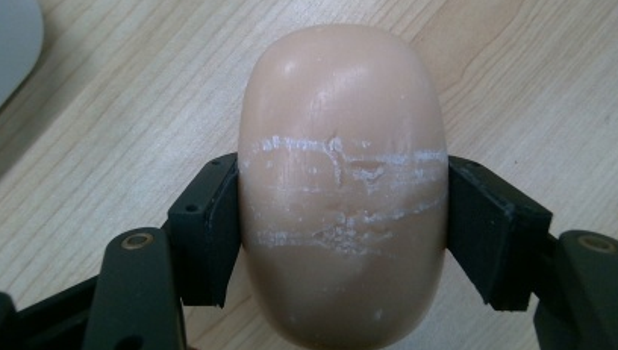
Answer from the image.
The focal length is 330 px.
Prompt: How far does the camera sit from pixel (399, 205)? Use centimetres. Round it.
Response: around 7 centimetres

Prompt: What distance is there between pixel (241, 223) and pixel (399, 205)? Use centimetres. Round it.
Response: around 4 centimetres

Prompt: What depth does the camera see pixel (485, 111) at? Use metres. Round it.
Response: around 0.12 metres

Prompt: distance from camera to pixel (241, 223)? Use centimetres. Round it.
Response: around 8 centimetres

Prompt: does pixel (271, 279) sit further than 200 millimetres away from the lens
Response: no

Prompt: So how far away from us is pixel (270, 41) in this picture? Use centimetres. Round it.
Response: around 12 centimetres

